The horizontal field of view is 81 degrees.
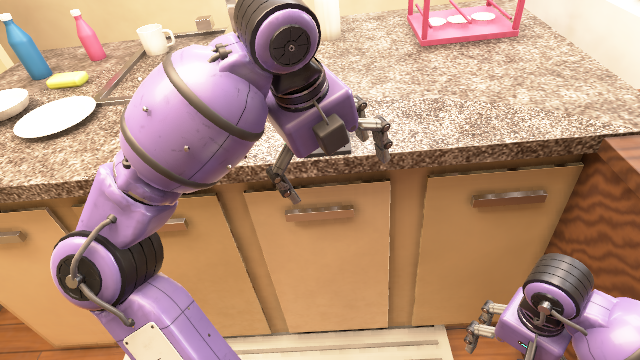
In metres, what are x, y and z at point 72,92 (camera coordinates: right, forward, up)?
(-0.819, 1.234, 0.290)

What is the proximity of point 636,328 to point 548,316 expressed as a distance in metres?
0.092

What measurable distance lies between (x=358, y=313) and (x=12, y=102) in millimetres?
1340

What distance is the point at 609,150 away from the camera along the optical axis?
0.767m

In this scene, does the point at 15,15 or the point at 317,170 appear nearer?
the point at 317,170

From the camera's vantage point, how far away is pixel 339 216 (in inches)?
38.24

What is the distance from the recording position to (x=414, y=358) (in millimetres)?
1328

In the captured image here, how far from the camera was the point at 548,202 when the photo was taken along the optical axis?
96.4cm

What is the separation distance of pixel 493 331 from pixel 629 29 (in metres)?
0.925

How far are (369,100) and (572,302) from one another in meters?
0.657

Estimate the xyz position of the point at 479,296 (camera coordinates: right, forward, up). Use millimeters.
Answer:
(536, 1253, -392)

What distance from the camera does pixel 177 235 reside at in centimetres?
104.7

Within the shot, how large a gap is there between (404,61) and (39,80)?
4.227 feet

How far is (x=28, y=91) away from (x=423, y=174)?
134.0cm

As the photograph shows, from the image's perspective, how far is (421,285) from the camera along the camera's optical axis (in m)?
1.210

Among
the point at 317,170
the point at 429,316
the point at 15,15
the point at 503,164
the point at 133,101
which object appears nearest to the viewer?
the point at 133,101

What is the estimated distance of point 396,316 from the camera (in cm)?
137.1

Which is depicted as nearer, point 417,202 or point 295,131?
point 295,131

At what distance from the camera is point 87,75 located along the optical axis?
128.6 cm

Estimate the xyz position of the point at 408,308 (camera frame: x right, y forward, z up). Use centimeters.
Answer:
(31.7, 133.4, -46.0)

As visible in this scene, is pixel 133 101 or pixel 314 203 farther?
pixel 314 203

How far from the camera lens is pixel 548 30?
1192mm

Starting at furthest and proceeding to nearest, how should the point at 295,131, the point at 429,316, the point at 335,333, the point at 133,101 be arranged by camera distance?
1. the point at 335,333
2. the point at 429,316
3. the point at 295,131
4. the point at 133,101
